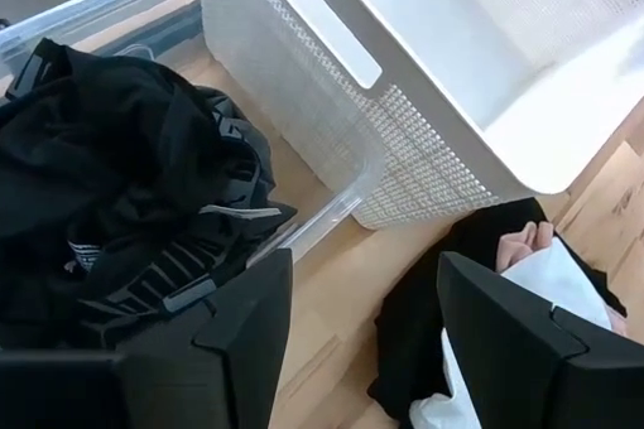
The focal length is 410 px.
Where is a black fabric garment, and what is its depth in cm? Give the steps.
Location: (91, 165)
Opposite edges: (29, 59), (163, 300)
Size in pixels = sqrt((163 - 29)**2 + (300 - 59)**2) = 276 px
Real size ~ 14.6 cm
Depth = focal length * real size / size in pixels = 410 * 14.6 / 276 = 21.7 cm
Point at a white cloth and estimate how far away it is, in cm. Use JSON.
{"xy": [548, 273], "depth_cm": 37.1}
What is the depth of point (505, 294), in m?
0.078
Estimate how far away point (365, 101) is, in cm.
25.1
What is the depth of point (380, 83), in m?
0.228
